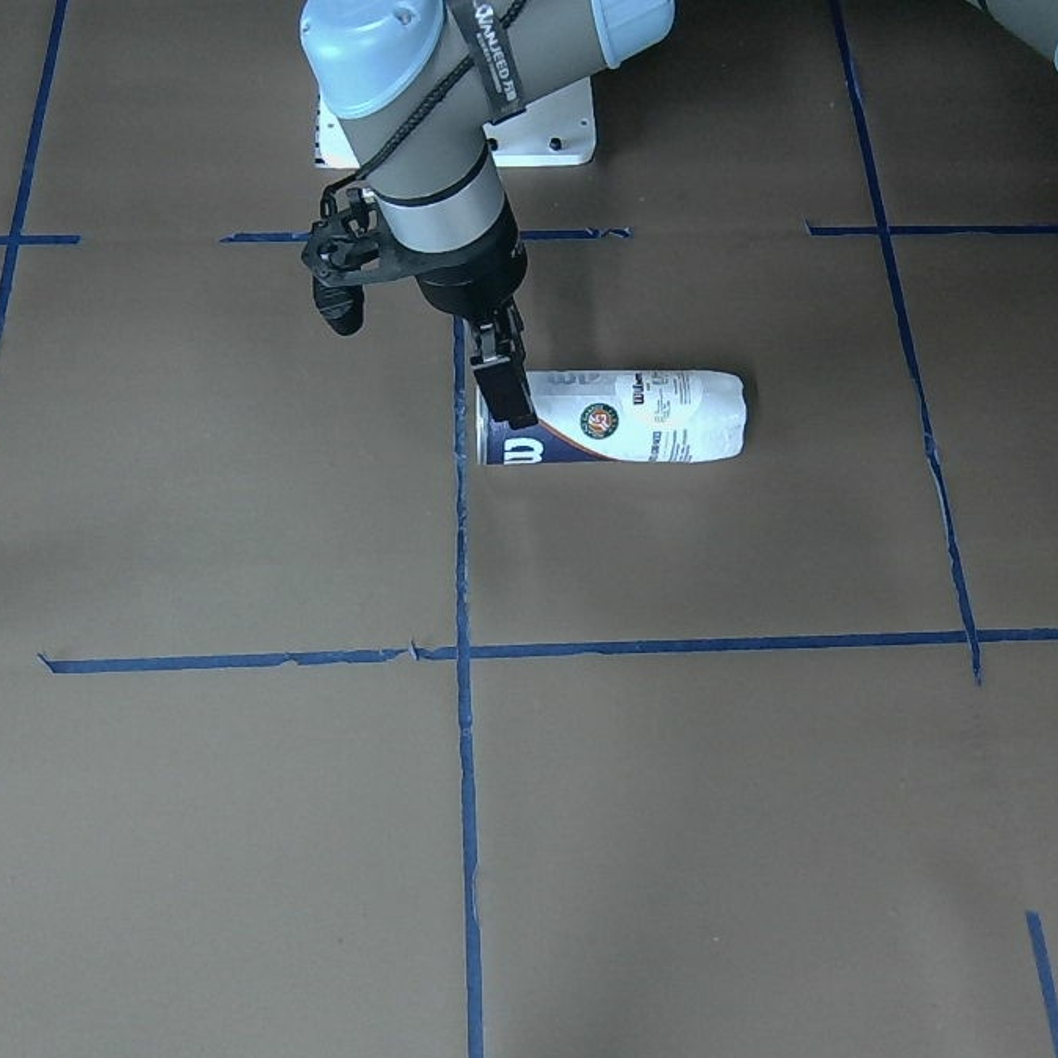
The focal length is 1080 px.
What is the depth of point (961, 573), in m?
0.880
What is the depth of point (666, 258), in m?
0.994
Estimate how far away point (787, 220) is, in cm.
101.9
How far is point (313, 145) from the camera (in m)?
1.021
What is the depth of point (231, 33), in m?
1.080
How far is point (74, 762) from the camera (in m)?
0.785
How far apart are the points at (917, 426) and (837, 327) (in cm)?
11.6
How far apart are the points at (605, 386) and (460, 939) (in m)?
0.424
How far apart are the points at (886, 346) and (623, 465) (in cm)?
27.1
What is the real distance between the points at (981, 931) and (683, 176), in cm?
69.5
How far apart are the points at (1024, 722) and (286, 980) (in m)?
0.573
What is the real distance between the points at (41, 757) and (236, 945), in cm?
19.8
